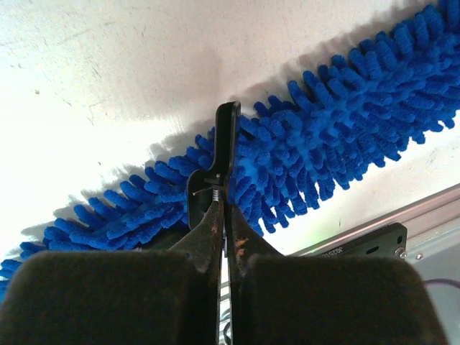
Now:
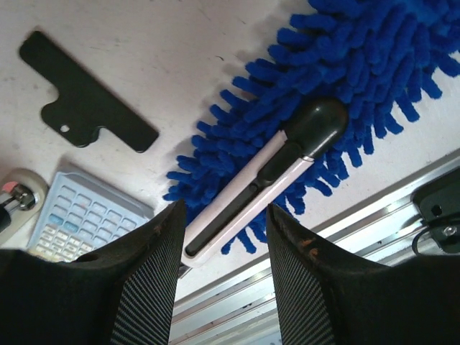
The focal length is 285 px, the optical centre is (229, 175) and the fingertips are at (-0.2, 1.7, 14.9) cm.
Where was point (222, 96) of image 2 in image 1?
[89, 202]
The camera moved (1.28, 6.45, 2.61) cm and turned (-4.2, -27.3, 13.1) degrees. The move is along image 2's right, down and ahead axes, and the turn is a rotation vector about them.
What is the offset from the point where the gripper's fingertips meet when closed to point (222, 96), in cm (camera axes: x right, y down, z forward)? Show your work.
Match in image 1: (89, 202)
Lens distortion: small
Without the rotation = (89, 202) rotated by (4.2, 27.3, -13.1) degrees = (240, 192)
Disparity in y = 192 - 96 = 96 px
Pixels from centre = 192 - 175 = 17 px
Depth = (focal length * move down - pixels from centre * move ahead) / disparity = (285 * 6.45 - 17 * 2.61) / 96 = (1838.25 - 44.37) / 96 = 1793.88 / 96 = 18.7 cm
Right of the camera = (x - centre x) * depth / focal length = (222 - 229) * 18.7 / 285 = -0.5 cm
Down from the camera = (y - centre y) * depth / focal length = (96 - 175) * 18.7 / 285 = -5.2 cm
From the fingertips = (right, down, depth) - fingertips = (-0.5, -5.2, 18.7) - (-0.2, 1.7, 14.9) = (-0.3, -6.9, 3.8) cm
If I closed now, would that point be between the fingertips? no
